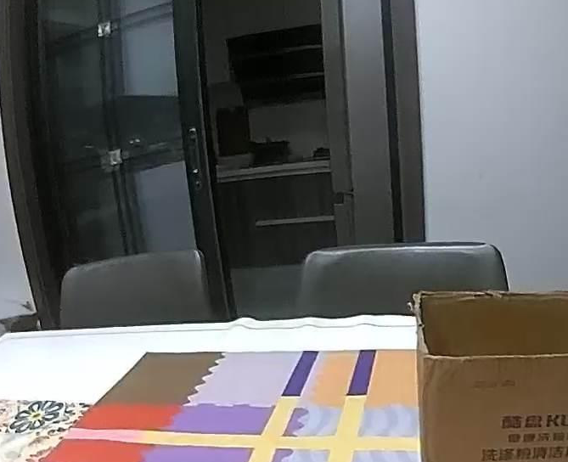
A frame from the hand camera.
The depth at the point at (78, 307) is 113cm.
The point at (364, 235) has a depth from the camera of 183cm.
In this image, the point at (162, 223) is behind the point at (449, 34) by roughly 52cm.
Along the camera's viewing axis, the point at (409, 127) is 154cm out.
